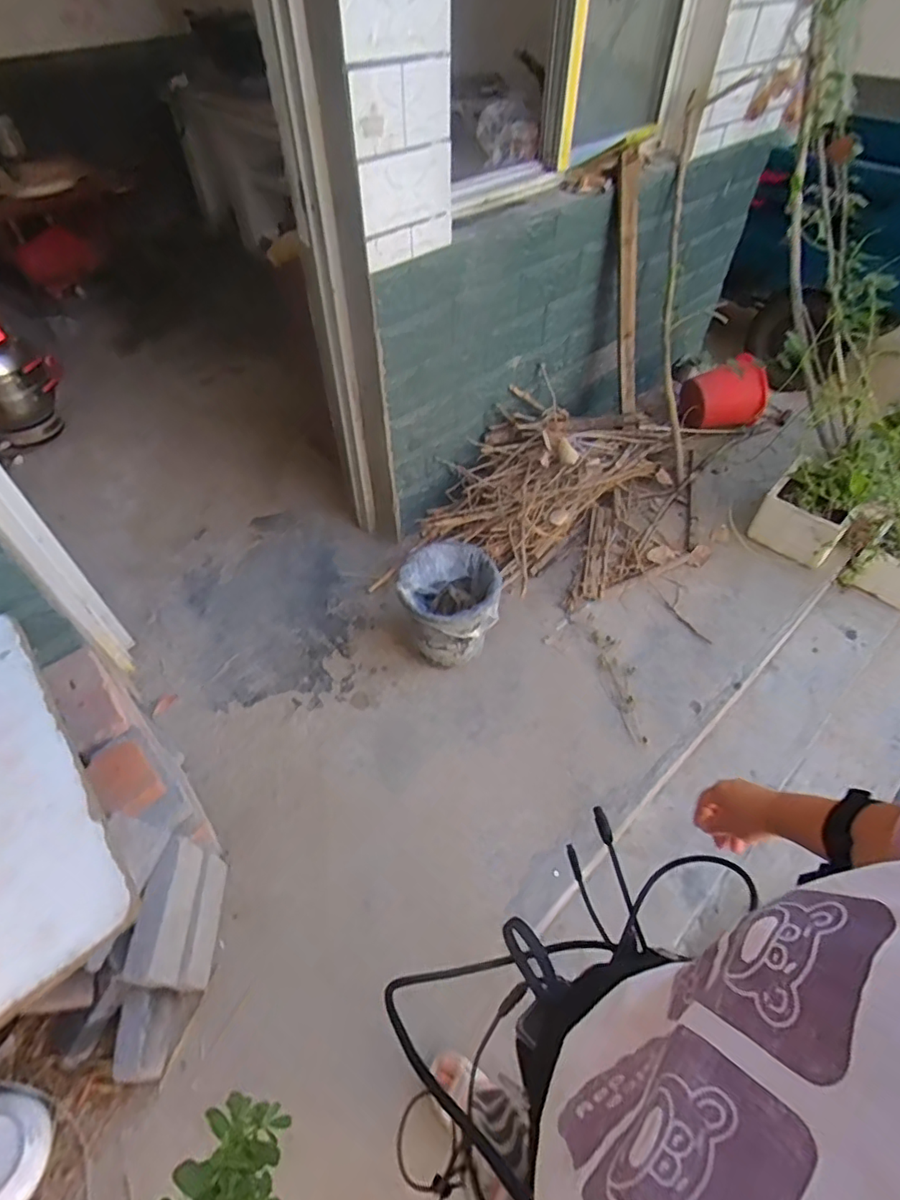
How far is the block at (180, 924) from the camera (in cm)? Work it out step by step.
Opposite edges: (189, 839), (148, 990)
Real size ≈ 30.6 cm
Apparent size = √((189 − 148)² + (990 − 839)²) = 156 px
Focal length ≈ 560 px
Distance from the camera = focal length × real size / apparent size = 560 × 30.6 / 156 = 109.8 cm
